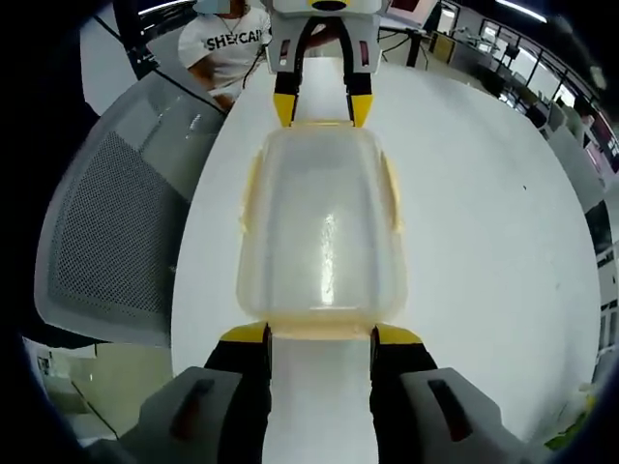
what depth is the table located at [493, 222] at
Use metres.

0.216 m

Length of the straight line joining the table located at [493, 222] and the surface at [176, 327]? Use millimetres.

434 mm

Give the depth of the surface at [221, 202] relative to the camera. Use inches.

9.2 in

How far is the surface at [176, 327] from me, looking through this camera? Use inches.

6.8 in

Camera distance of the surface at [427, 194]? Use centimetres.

23.3 cm

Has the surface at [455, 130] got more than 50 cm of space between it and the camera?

no

